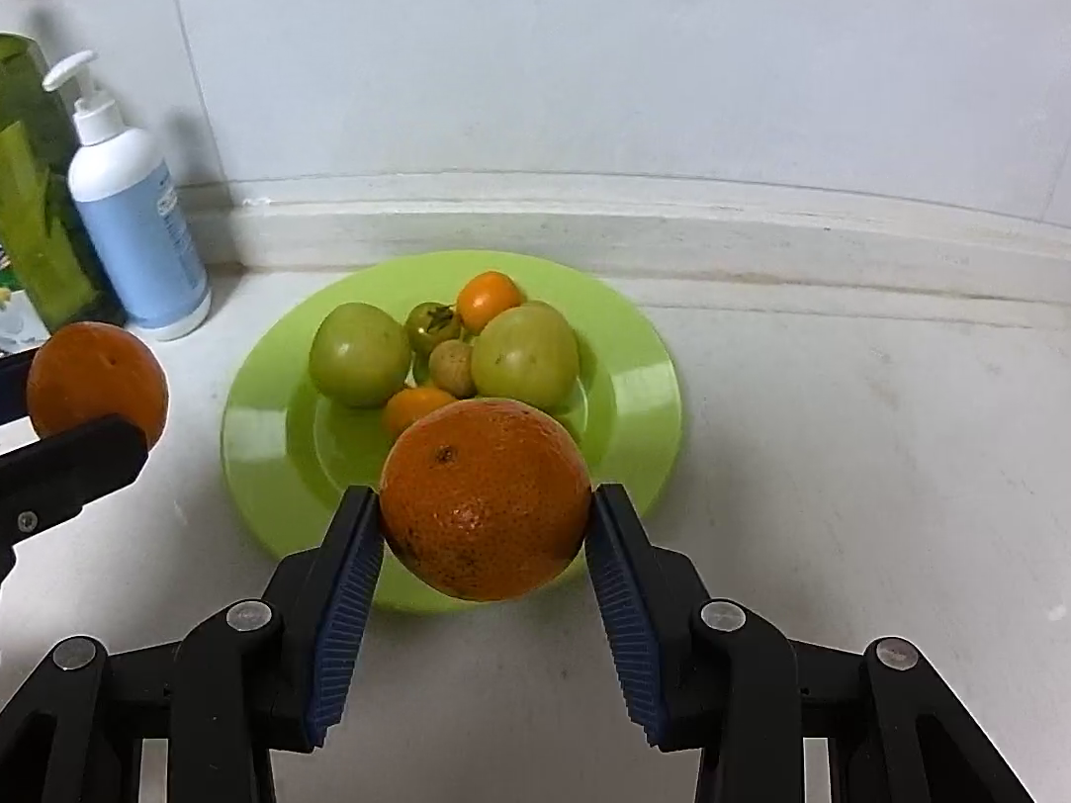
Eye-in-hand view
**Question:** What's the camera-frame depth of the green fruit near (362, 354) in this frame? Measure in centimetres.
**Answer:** 27.8 cm.

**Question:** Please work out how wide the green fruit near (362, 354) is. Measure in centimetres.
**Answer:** 4.7 cm.

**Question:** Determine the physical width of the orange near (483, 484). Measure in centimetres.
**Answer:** 3.9 cm.

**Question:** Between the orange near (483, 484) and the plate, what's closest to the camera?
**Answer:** The orange.

